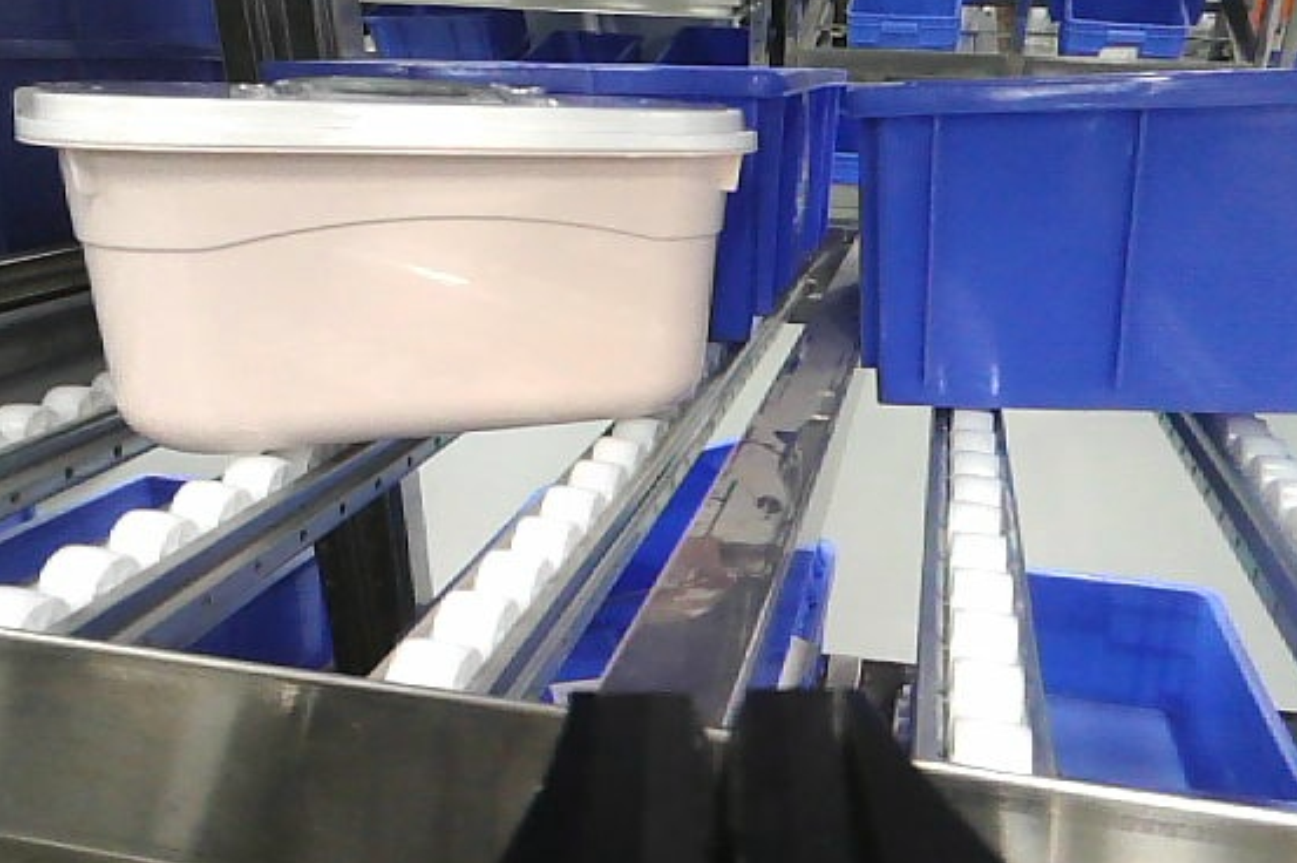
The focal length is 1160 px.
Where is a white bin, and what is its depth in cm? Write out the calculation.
Pixel: (404, 256)
Edge pixels: (91, 272), (715, 257)
Size in the image = sqrt((715 - 91)^2 + (272 - 257)^2) = 624 px
Real size ≈ 27.0 cm
Distance from the camera = focal length * real size / size in the image = 1160 * 27.0 / 624 = 50.2 cm
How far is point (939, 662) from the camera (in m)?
0.38
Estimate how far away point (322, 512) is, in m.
0.53
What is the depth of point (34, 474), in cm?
55.4
